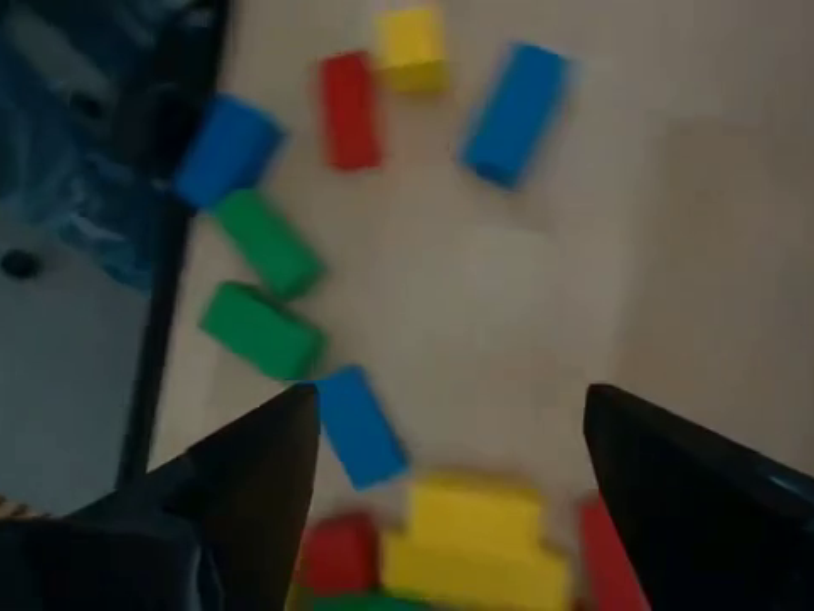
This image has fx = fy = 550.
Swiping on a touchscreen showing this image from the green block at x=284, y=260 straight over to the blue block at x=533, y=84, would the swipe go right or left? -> right
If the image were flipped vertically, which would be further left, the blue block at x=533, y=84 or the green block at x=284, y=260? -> the green block
